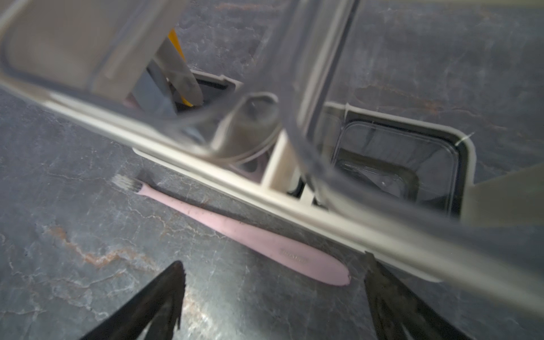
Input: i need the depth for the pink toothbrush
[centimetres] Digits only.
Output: 11.5
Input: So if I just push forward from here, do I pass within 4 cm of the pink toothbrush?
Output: yes
